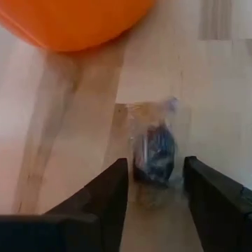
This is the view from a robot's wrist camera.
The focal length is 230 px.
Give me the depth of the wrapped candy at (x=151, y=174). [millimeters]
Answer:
104 millimeters
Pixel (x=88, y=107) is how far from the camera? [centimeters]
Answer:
13.5 centimeters
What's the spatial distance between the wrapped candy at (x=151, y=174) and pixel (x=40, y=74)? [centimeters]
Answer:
10.3 centimeters
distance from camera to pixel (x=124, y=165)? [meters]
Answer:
0.097 meters
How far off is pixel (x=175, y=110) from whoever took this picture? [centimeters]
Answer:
11.9 centimeters
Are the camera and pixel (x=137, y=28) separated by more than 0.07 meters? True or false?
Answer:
True
